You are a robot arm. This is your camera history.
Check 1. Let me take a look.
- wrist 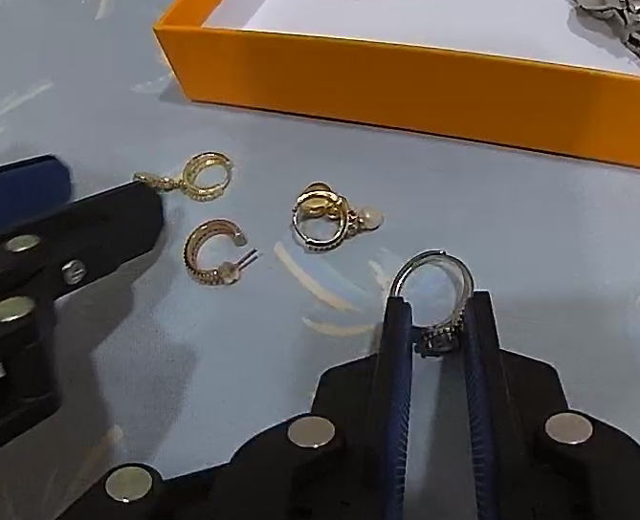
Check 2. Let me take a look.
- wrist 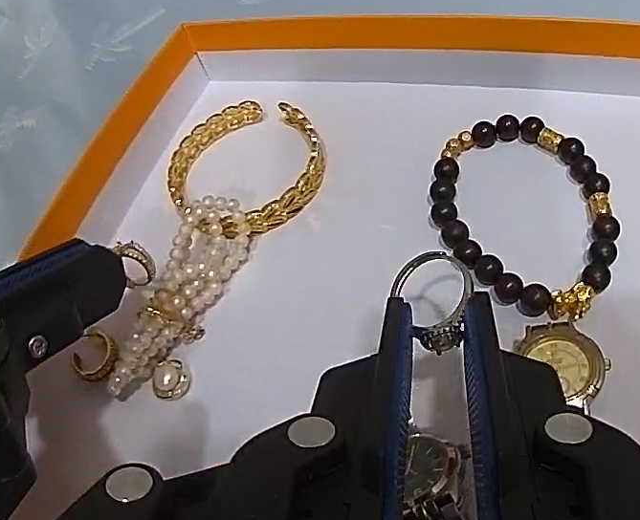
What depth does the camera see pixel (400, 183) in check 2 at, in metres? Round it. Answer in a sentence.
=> It's roughly 0.19 metres from the lens.
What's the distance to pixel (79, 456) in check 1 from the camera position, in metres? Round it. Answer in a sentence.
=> Its depth is about 0.14 metres.
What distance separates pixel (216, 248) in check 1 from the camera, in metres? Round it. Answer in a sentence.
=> It's about 0.16 metres away.
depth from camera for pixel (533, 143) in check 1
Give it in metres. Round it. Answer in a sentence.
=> Pixel (533, 143) in check 1 sits about 0.15 metres away.
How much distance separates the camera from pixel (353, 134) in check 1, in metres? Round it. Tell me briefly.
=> Somewhere near 0.17 metres.
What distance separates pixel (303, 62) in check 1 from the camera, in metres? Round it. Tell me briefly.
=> Estimated at 0.16 metres.
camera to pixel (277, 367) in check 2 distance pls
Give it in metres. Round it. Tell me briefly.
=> About 0.17 metres.
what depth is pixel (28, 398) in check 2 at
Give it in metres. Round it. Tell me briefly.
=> 0.11 metres from the camera.
